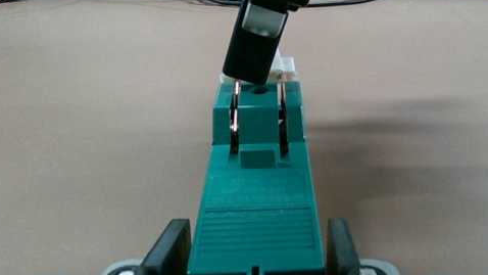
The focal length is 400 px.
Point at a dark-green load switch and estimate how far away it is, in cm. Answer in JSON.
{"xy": [255, 215], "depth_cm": 14.2}
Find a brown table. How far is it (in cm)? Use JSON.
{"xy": [471, 123], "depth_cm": 25.5}
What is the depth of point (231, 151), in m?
0.176
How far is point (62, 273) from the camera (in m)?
0.156
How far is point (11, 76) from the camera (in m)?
0.330
